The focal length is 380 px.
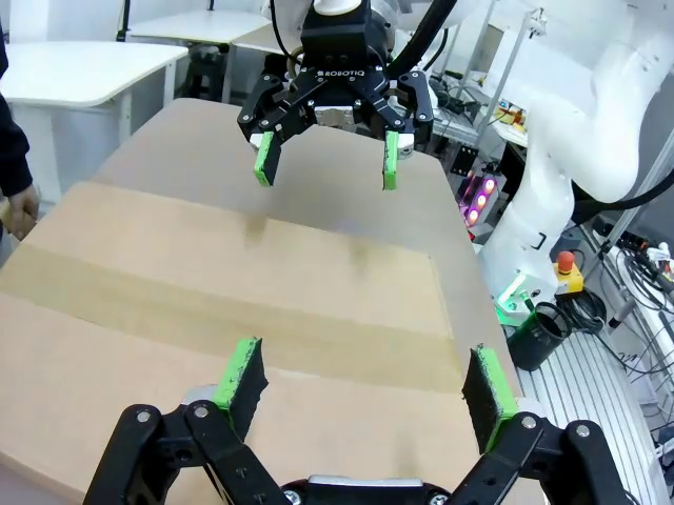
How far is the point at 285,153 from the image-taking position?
640 millimetres

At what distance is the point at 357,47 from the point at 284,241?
250mm

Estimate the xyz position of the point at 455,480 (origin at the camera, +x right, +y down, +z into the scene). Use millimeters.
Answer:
(101, 189, 277)

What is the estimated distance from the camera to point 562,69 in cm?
140.8

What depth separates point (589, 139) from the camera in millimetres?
454

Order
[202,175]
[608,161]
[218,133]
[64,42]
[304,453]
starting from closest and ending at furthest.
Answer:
[304,453] < [608,161] < [202,175] < [218,133] < [64,42]

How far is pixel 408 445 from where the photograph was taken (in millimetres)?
297

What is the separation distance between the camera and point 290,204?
528mm

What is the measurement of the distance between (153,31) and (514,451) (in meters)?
2.169

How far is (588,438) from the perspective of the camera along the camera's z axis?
79mm

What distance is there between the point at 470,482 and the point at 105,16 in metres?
2.173

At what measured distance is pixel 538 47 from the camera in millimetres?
1404

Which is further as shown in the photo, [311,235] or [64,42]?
[64,42]

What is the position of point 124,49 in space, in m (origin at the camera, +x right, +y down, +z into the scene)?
(-0.812, -0.796, 1.144)

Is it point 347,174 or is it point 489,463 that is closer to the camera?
point 489,463

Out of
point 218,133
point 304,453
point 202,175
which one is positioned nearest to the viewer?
point 304,453

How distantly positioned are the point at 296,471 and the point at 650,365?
2.485 feet

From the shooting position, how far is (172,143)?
24.11 inches

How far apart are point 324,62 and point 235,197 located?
0.274 meters

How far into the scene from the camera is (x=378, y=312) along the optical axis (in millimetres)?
404

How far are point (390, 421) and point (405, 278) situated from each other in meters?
0.189

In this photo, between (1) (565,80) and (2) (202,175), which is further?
(1) (565,80)

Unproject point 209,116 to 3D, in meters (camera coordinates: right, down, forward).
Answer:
(-0.264, -0.292, 0.719)
